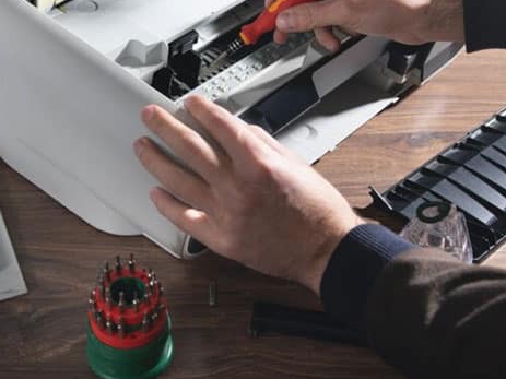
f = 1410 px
What's the depth of the screwdriver located at (274, 10) in this frame in inches? Number only. 46.0
What's the depth of the point at (14, 70) in this frame in inches? Number only. 43.6
What's the depth of the clear plastic part located at (440, 229) in this frame in inches? Number only. 43.3
